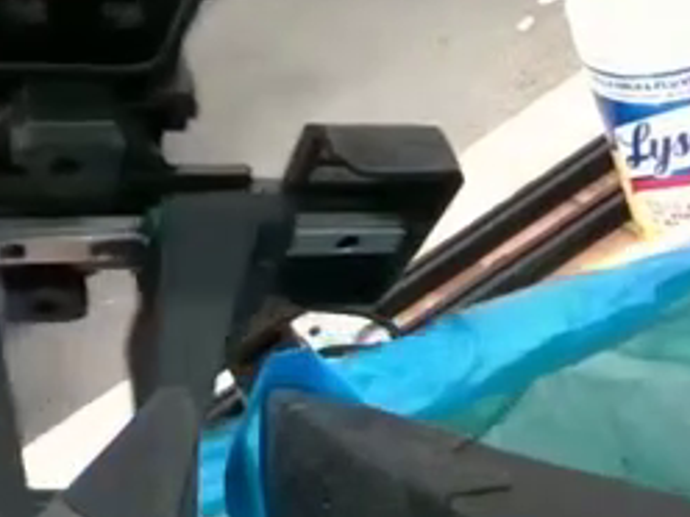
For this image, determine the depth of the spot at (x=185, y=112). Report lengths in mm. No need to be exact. 202 mm.
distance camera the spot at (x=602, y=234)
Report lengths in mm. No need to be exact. 708 mm.
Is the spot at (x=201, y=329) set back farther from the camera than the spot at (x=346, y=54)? No.
